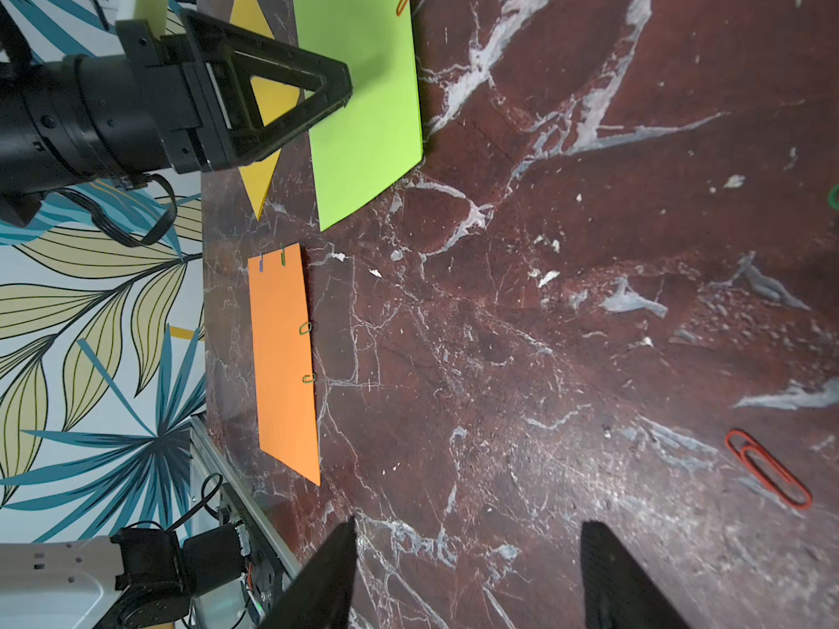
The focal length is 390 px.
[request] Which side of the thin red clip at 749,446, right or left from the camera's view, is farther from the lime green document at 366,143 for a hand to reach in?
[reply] right
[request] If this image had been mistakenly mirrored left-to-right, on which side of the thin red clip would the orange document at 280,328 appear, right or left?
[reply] right
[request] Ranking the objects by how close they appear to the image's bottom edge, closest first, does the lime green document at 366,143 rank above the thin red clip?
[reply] no
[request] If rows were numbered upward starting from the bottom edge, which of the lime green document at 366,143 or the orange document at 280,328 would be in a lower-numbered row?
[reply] the orange document
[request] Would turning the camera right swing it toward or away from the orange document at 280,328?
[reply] away from
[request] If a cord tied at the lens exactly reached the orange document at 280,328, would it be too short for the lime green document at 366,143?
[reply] no
